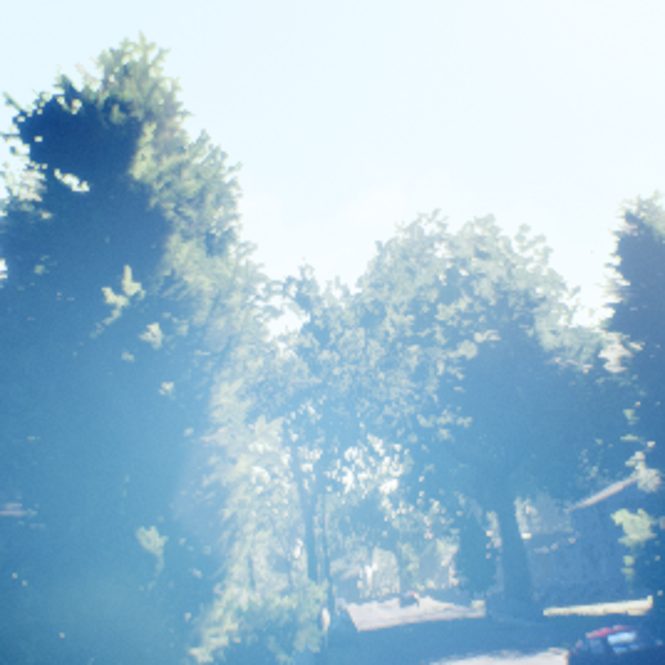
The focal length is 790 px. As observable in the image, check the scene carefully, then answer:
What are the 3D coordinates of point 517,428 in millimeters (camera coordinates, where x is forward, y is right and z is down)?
(55093, 12979, 6702)

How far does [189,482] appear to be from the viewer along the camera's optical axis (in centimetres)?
1531

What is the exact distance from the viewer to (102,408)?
14679 millimetres

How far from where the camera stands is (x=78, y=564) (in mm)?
13990

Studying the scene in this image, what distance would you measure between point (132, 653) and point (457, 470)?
6014 cm

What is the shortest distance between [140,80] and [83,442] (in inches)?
311

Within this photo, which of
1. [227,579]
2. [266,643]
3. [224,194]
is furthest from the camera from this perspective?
[224,194]

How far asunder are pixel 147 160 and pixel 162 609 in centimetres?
879

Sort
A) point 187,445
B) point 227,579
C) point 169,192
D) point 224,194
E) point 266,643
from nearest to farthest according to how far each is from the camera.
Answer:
1. point 227,579
2. point 187,445
3. point 266,643
4. point 169,192
5. point 224,194

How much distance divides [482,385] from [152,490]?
4137 centimetres

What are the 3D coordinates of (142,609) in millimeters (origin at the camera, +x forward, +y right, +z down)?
(12985, -3058, 4490)

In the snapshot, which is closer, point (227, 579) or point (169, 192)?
point (227, 579)

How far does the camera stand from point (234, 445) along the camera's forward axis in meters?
15.3

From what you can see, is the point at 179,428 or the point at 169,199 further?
the point at 169,199

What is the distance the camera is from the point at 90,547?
1435 cm

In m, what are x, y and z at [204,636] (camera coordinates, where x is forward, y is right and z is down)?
(13.39, -2.12, 5.10)

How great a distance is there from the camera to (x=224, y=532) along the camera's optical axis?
50.5 ft

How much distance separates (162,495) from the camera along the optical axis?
15.5 meters

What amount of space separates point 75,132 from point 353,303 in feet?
174

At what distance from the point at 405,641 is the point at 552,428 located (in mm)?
21744

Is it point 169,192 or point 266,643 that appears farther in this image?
point 169,192

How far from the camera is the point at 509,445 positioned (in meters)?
59.7

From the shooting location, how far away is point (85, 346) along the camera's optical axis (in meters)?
14.9
